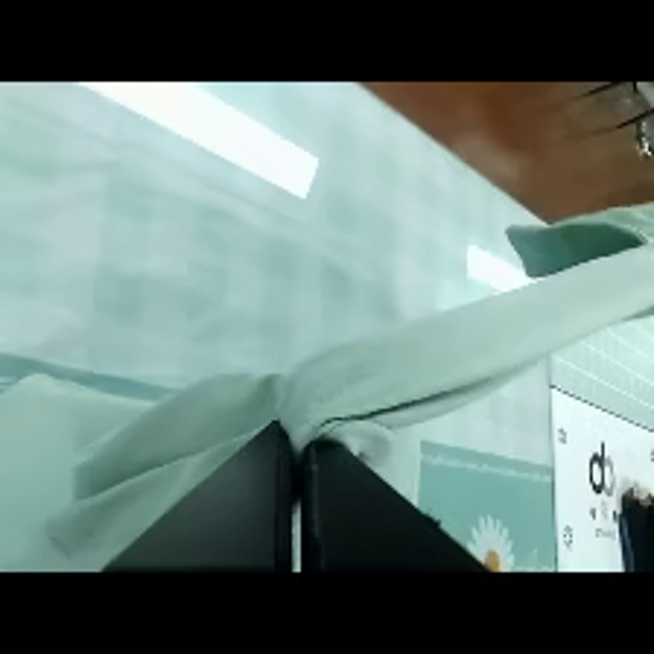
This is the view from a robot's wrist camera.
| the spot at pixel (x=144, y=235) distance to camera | 20 in |
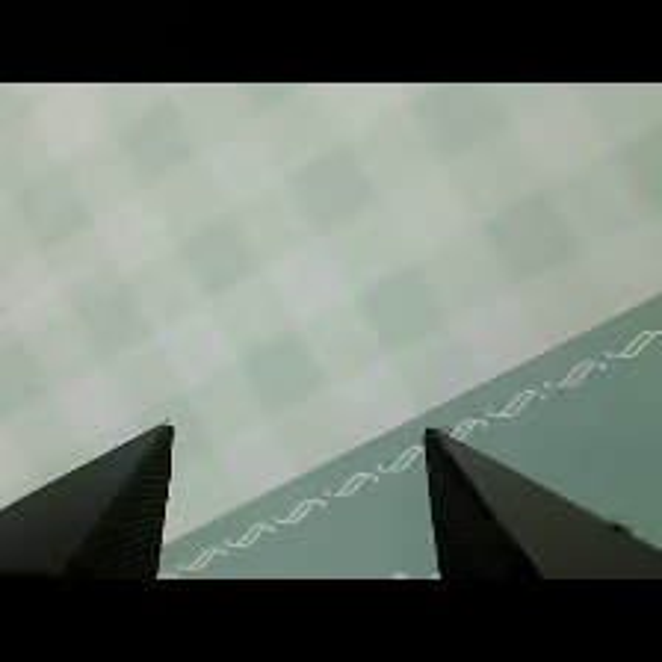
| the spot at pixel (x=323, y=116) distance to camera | 16 in |
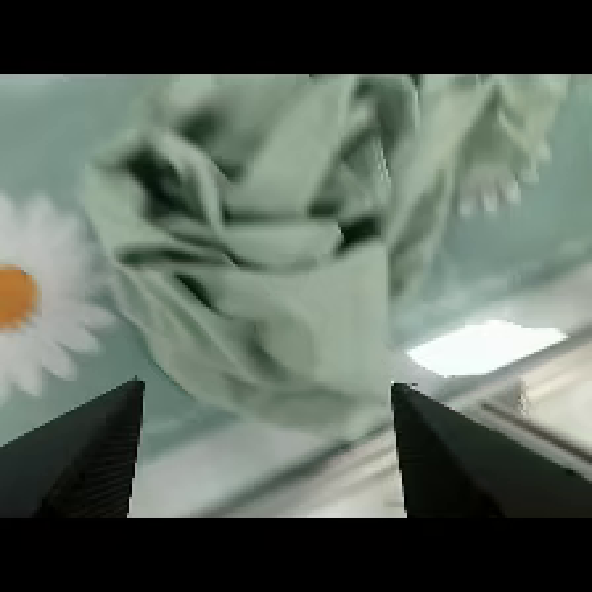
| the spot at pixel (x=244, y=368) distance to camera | 15 in |
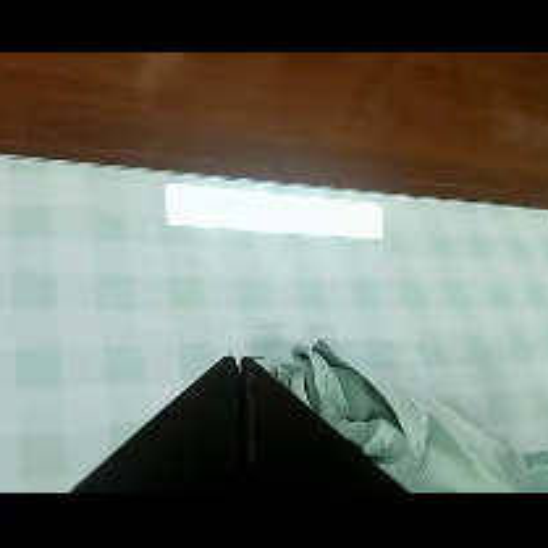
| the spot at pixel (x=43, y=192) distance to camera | 25 in |
